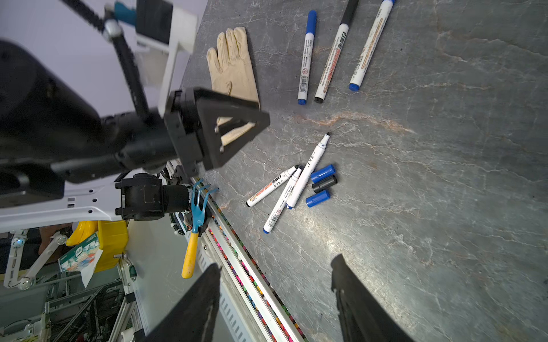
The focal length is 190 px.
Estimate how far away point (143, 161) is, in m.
0.197
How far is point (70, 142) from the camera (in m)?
0.150
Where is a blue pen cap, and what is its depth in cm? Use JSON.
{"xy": [322, 173], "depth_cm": 26.9}
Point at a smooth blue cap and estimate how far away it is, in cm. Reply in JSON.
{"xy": [311, 24], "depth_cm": 30.0}
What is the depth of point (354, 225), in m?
0.250
